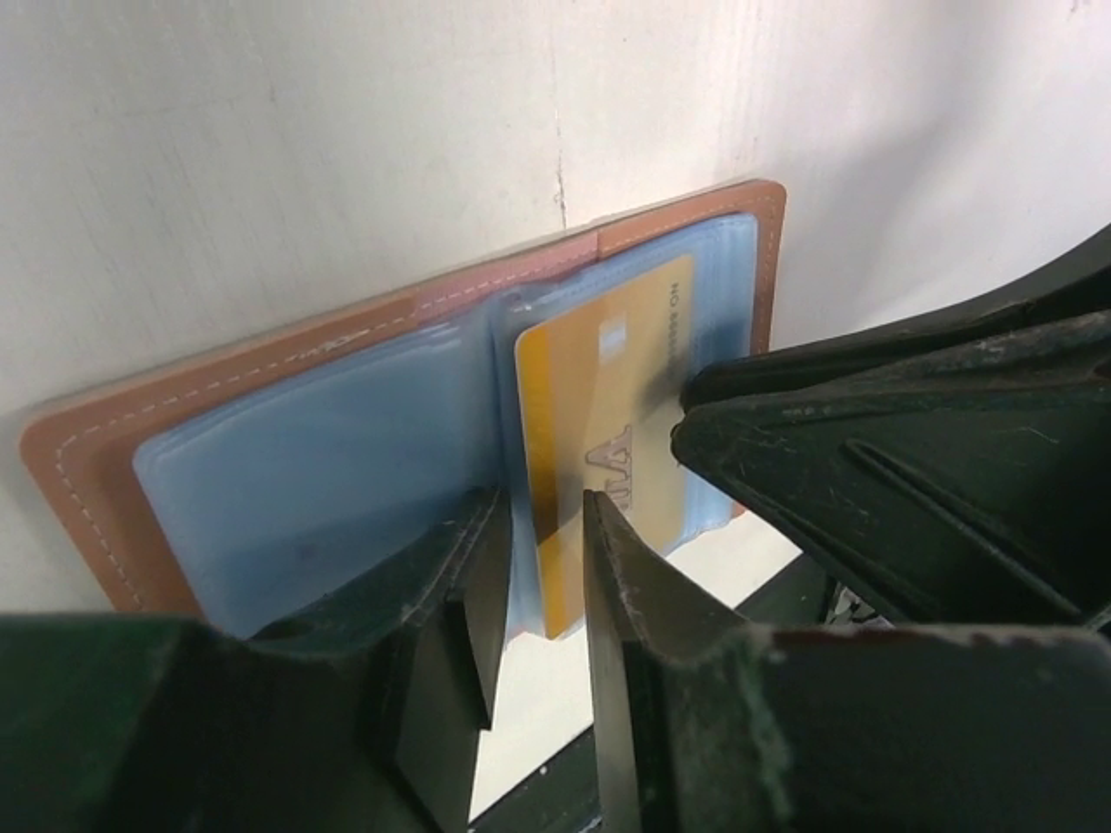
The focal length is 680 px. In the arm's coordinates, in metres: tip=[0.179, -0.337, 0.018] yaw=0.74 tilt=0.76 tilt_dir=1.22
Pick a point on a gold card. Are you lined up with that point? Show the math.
Gold card: at (603, 365)
Going straight down, the gripper lands at: (542, 496)
Gap right in the picture ≈ 0.014 m
Gap up in the picture ≈ 0.029 m
Picture right, in the arm's axes = (cos(yaw), sin(yaw)) = (cos(0.74), sin(0.74)) = (0.738, 0.674)
Picture up, in the arm's axes = (-sin(yaw), cos(yaw)) = (-0.674, 0.738)
Move = gap right · picture right + gap up · picture up = 0.014 · (0.738, 0.674) + 0.029 · (-0.674, 0.738) = (-0.009, 0.031) m
Target = tip + move = (0.179, -0.337) + (-0.009, 0.031) = (0.170, -0.306) m
Distance to move = √((-0.009)² + 0.031²) = 0.032 m
Lined up (within 0.02 m)? 0.032 ≥ 0.02, so no
